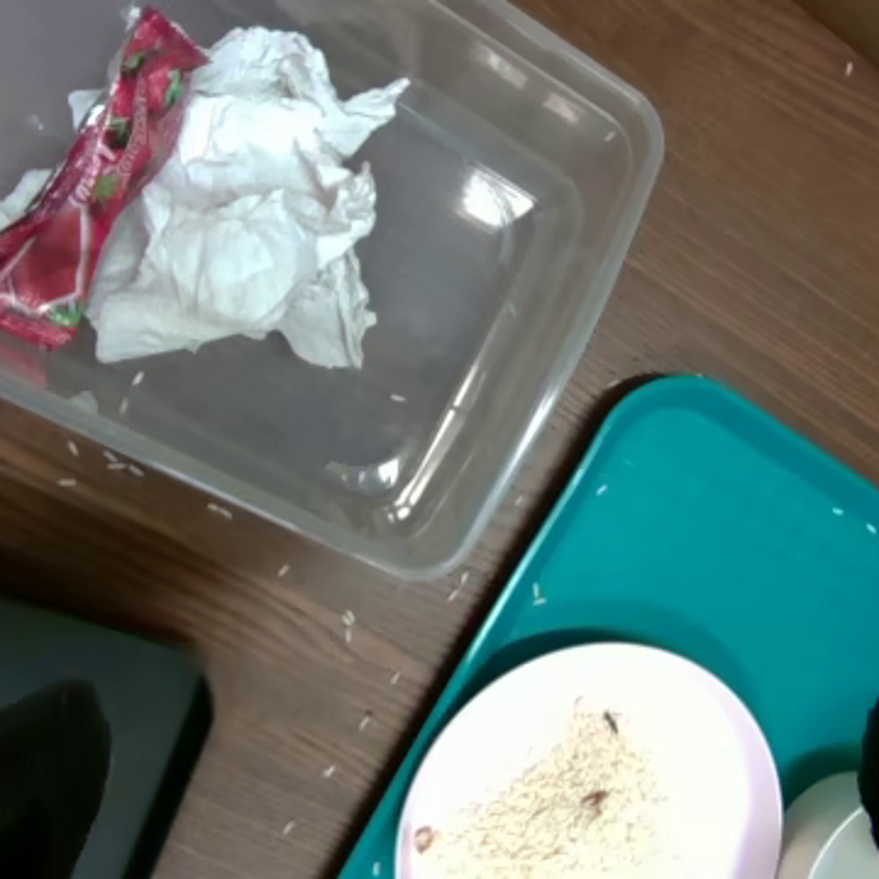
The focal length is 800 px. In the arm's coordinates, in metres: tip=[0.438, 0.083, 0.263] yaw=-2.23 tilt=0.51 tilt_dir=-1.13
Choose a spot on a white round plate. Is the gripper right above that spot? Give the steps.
White round plate: at (689, 723)
Going straight down, the gripper lands at: (356, 538)
Error right in the image: about 0.168 m
Error up in the image: about -0.104 m
Image right, in the arm's axes = (cos(yaw), sin(yaw)) = (cos(-2.23), sin(-2.23)) = (-0.612, -0.790)
Image up, in the arm's axes = (-sin(yaw), cos(yaw)) = (0.790, -0.612)
Move = error right * image right + error up * image up = 0.168 * (-0.612, -0.790) + (-0.104) * (0.790, -0.612) = (-0.185, -0.069) m
New position = tip + move = (0.438, 0.083) + (-0.185, -0.069) = (0.253, 0.014) m
Length of the move = sqrt((-0.185)^2 + (-0.069)^2) = 0.197 m
Lined up (within 0.02 m)? 0.197 >= 0.02, so no
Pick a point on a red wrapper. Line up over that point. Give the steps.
Red wrapper: at (15, 282)
Going straight down, the gripper lands at: (356, 538)
Error right in the image: about -0.121 m
Error up in the image: about 0.090 m
Image right, in the arm's axes = (cos(yaw), sin(yaw)) = (cos(-2.23), sin(-2.23)) = (-0.612, -0.790)
Image up, in the arm's axes = (-sin(yaw), cos(yaw)) = (0.790, -0.612)
Move = error right * image right + error up * image up = -0.121 * (-0.612, -0.790) + 0.090 * (0.790, -0.612) = (0.145, 0.041) m
New position = tip + move = (0.438, 0.083) + (0.145, 0.041) = (0.583, 0.124) m
Length of the move = sqrt(0.145^2 + 0.041^2) = 0.151 m
Lined up before moving (within 0.02 m)? 0.151 >= 0.02, so no
